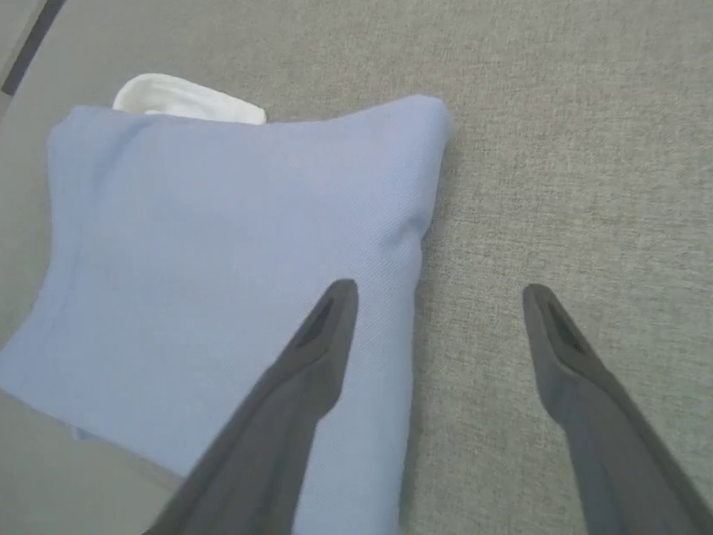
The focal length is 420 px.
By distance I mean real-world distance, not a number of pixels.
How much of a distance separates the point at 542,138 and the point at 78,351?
0.775ft

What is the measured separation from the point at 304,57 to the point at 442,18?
0.08 meters

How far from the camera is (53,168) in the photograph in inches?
9.79

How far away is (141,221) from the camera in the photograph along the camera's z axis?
0.695 ft

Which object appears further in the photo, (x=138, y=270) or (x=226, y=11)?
(x=226, y=11)

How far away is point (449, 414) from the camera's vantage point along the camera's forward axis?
14.9cm

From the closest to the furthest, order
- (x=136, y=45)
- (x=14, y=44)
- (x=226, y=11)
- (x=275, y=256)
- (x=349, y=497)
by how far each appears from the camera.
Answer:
(x=349, y=497), (x=275, y=256), (x=226, y=11), (x=136, y=45), (x=14, y=44)

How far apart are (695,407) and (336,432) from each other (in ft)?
0.37

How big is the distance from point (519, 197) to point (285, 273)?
3.63 inches

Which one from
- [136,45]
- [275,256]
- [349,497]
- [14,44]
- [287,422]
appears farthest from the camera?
[14,44]

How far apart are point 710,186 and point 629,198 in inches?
0.89

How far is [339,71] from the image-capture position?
0.21 metres

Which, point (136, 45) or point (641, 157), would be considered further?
point (136, 45)

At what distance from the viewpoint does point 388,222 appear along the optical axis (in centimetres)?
14.2

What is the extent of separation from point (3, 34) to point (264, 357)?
2.19 meters

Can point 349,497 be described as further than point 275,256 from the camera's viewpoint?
No

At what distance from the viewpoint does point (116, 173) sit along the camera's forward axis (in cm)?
22.4

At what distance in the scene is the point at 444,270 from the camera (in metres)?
0.16

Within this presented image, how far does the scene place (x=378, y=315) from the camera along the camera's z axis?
0.14 metres

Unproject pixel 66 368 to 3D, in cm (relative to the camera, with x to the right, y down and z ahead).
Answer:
(-14.1, 5.0, 23.0)

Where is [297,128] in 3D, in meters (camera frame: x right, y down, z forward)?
(-0.024, -0.057, 0.175)

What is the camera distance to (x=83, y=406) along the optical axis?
0.22m

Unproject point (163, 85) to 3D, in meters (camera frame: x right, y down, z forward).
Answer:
(-0.102, -0.098, 0.238)
